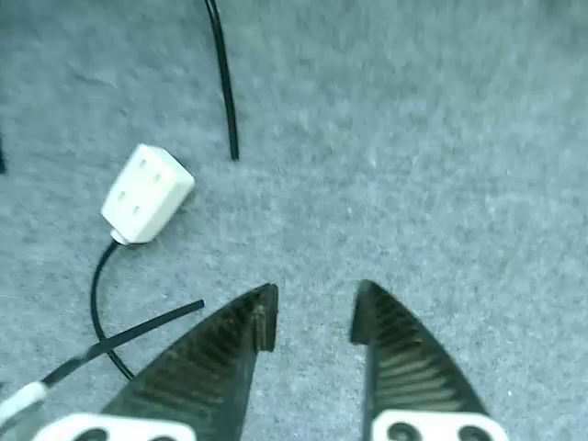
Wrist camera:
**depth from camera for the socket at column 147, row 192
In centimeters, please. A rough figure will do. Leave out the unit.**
22

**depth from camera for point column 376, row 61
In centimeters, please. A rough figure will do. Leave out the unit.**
23

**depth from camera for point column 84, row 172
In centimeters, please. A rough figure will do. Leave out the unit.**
25

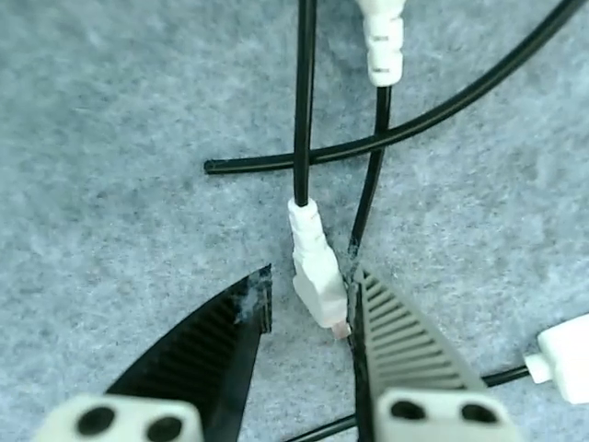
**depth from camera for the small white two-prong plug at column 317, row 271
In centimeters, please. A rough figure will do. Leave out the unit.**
12

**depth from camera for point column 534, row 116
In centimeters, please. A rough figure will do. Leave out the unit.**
11

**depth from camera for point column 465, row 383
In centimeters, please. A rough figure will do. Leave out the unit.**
8

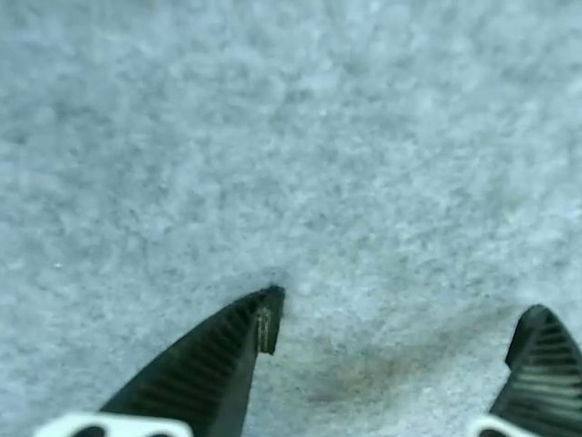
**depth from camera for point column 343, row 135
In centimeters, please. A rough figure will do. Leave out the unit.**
8

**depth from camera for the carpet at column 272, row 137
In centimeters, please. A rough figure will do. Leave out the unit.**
8

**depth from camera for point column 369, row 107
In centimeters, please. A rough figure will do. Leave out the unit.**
7

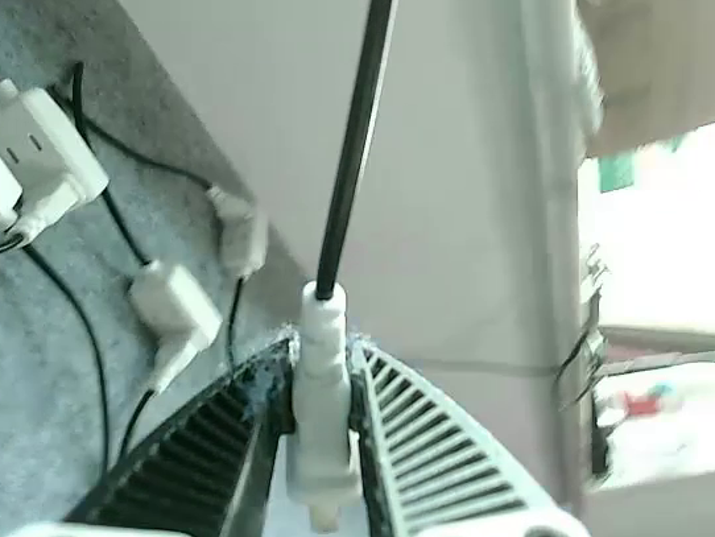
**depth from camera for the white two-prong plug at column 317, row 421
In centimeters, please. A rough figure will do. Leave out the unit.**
12

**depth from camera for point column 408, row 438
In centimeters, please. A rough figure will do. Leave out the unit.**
10

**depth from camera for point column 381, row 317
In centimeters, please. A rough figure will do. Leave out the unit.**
63

